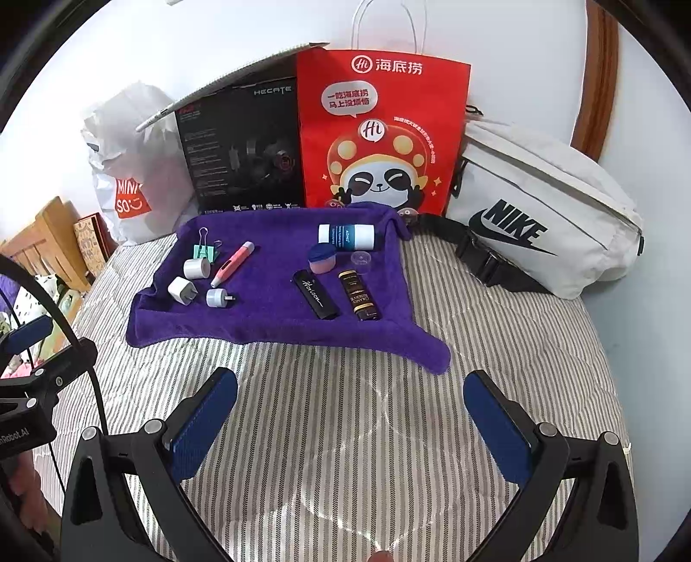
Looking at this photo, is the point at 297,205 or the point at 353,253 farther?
the point at 297,205

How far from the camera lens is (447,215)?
16.23 inches

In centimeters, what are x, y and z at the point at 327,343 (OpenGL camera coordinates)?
(-2.4, -5.1, -27.1)

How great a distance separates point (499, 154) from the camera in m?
0.29

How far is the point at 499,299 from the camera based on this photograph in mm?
323

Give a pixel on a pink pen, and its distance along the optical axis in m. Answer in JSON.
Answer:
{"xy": [233, 265], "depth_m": 0.336}

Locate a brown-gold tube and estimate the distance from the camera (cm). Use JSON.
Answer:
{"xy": [359, 295], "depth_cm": 30.4}

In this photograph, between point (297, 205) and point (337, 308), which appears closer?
point (337, 308)

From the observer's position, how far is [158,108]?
320mm

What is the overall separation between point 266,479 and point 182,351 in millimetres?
178

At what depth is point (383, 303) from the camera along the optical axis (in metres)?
0.31

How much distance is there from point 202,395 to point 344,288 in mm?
242

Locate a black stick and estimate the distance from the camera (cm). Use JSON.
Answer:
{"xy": [315, 295], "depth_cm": 30.3}

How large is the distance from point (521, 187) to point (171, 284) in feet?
1.60

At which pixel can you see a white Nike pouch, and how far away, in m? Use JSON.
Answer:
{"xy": [544, 212], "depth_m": 0.276}

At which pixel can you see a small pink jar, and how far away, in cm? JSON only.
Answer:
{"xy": [321, 258], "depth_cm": 31.9}

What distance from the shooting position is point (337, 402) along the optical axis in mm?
238

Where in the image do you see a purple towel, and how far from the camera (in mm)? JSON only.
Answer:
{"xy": [268, 320], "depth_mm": 253}

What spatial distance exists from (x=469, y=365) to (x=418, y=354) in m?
0.06

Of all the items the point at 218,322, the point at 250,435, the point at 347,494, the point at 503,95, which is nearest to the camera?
the point at 347,494

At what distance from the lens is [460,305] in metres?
0.31

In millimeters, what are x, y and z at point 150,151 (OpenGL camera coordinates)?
(-322, 229, -290)

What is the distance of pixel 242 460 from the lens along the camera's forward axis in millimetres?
194
